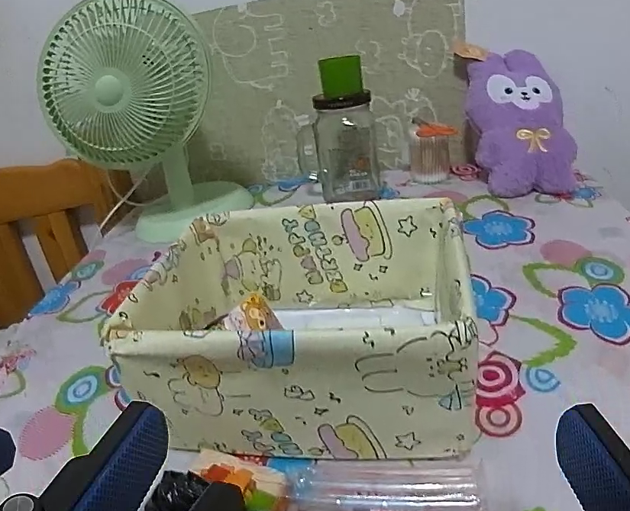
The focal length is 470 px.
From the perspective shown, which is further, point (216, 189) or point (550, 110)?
point (216, 189)

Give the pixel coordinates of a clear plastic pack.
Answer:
(404, 501)

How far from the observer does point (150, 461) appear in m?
0.100

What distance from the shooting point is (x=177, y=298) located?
12.19 inches

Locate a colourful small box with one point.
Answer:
[250, 485]

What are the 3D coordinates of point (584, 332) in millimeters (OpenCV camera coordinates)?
(202, 57, 310)

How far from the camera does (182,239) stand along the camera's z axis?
13.07 inches

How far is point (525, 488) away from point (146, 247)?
1.695 feet

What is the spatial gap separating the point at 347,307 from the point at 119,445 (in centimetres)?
28.5

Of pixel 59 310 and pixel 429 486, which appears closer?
pixel 429 486

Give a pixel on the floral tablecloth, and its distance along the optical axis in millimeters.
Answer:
(595, 316), 324 millimeters

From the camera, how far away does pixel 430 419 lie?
0.222 m

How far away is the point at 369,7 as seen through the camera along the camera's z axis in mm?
601

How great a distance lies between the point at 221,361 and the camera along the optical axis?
8.72 inches

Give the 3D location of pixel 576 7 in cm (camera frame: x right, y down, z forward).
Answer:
(38.0, -38.0, 55.3)

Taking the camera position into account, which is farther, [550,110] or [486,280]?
[550,110]

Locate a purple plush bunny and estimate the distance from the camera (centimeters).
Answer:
[521,123], 53.2 centimeters

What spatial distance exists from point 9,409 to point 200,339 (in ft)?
0.855

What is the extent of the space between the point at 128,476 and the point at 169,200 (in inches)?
24.60

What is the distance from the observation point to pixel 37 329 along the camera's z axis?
1.451 ft

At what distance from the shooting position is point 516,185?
0.539m
